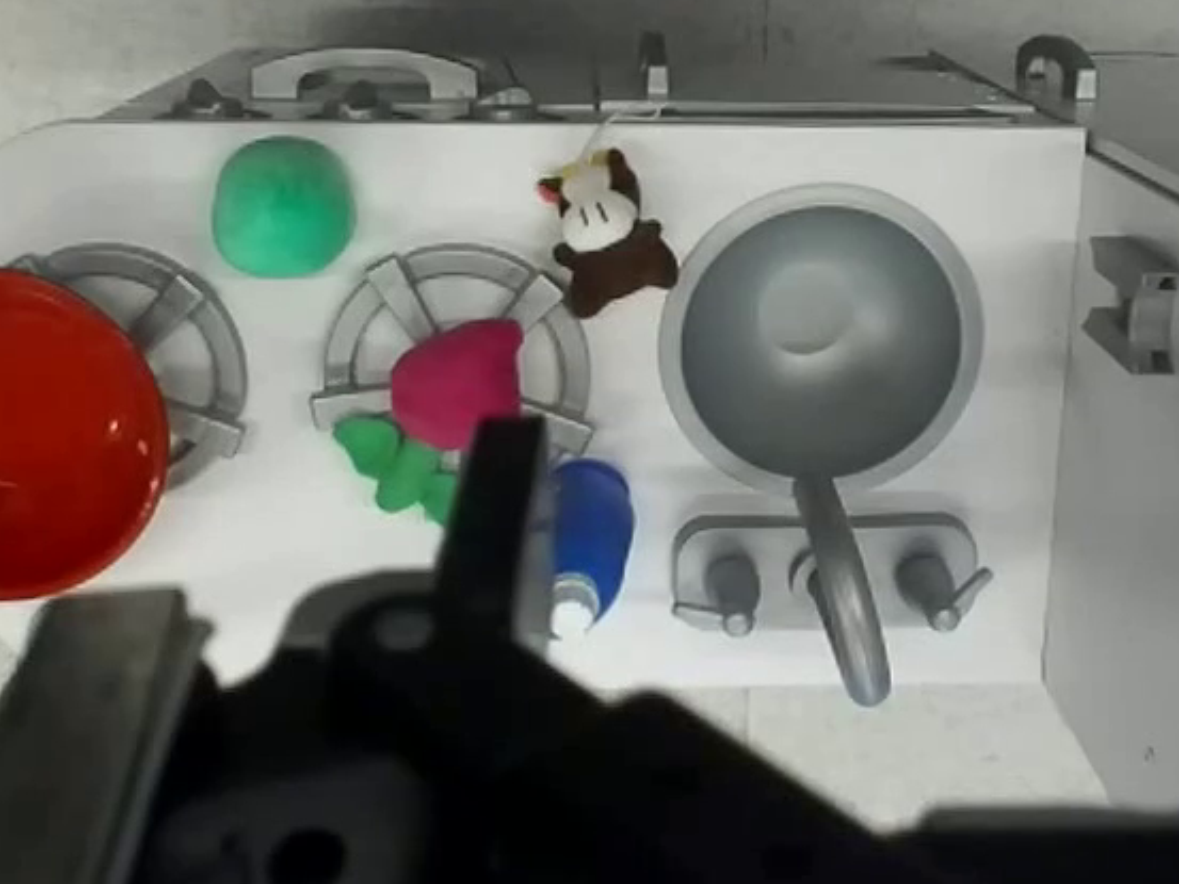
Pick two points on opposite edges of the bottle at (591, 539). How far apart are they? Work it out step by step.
Physical span ~ 8.3 cm
Opposite edges: (590, 627), (593, 461)
Apparent span = sqrt((593 - 590)**2 + (627 - 461)**2) = 166 px
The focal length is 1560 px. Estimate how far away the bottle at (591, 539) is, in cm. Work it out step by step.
Distance from the camera = focal length * physical span / apparent span = 1560 * 8.3 / 166 = 78.0 cm
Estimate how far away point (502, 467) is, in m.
0.142
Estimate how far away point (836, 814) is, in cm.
8.9
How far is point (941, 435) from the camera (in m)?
0.808
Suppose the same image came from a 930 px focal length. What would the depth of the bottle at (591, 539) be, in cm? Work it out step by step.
Distance from the camera = focal length * physical span / apparent span = 930 * 8.3 / 166 = 46.5 cm
